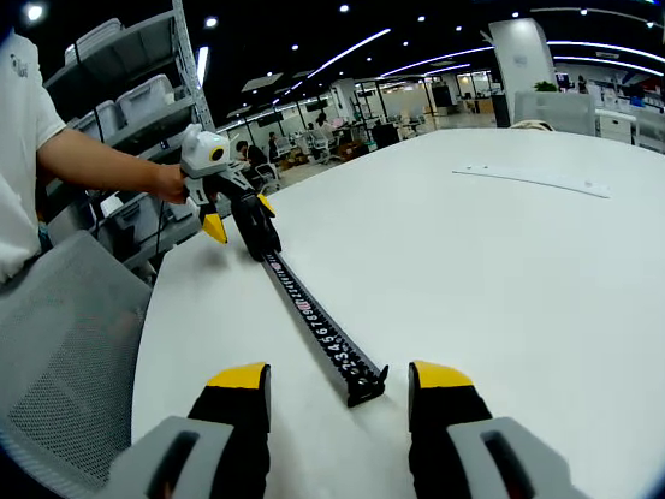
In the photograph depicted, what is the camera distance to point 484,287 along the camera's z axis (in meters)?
0.173

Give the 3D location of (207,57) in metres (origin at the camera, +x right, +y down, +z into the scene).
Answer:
(-1.747, -2.616, 2.418)

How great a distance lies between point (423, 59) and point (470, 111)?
5.708 feet

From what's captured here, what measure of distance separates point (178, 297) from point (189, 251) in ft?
0.712

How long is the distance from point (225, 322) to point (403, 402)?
0.633 feet

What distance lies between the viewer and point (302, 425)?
12.6 cm

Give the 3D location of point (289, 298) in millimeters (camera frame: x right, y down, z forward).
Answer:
(-43, 49, 246)

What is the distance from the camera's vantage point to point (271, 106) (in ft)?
17.310

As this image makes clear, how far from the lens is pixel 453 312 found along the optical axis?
16.6 centimetres

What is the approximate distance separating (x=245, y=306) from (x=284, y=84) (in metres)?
6.335

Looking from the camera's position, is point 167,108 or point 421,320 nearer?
point 421,320

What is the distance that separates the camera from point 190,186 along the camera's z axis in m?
0.350

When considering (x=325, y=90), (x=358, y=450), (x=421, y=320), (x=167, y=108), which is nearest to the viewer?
(x=358, y=450)

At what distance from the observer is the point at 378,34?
138.35 inches

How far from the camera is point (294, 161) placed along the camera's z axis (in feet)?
18.172

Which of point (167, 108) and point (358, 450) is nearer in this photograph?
point (358, 450)

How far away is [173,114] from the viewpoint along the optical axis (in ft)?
2.882

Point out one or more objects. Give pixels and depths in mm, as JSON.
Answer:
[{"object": "case", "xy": [259, 229], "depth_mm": 328}, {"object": "blade", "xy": [314, 315], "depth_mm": 196}]
